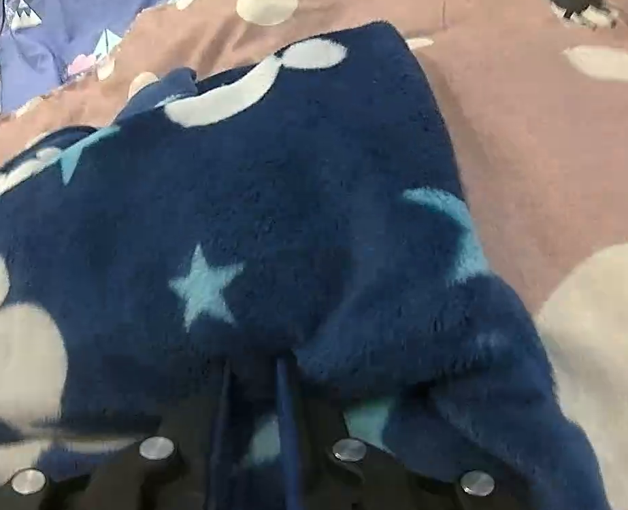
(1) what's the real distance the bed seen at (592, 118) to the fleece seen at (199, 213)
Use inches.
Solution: Roughly 6.2 inches in a straight line.
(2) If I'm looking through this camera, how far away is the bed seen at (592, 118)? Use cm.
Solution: It's roughly 13.6 centimetres from the lens.
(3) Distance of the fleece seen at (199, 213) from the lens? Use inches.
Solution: It's 5.1 inches away.
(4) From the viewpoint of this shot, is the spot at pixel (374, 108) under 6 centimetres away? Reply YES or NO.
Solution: NO
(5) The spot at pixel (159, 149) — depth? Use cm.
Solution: 15.1 centimetres from the camera.
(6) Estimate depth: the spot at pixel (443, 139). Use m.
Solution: The spot at pixel (443, 139) sits about 0.119 metres away.
